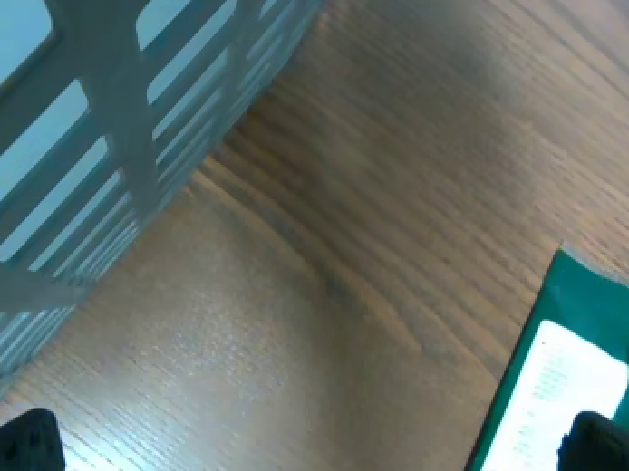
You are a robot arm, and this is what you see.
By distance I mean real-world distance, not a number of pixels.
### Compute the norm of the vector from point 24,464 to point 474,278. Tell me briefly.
roughly 10.0in

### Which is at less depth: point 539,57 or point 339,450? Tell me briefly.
Pretty sure it's point 339,450.

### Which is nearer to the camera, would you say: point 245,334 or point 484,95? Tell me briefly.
Point 245,334 is the nearer one.

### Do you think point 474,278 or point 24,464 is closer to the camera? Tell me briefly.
Point 24,464 is the nearer one.

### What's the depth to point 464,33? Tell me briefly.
Maybe 13.1in.

